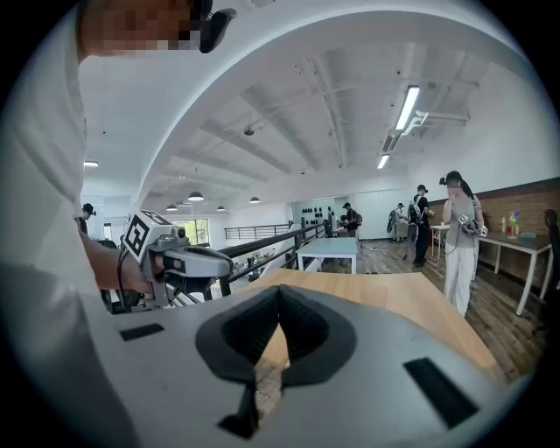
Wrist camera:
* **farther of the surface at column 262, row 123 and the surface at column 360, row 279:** The surface at column 262, row 123.
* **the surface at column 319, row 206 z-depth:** 20.5 feet.
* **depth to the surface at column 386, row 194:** 15.3 feet.
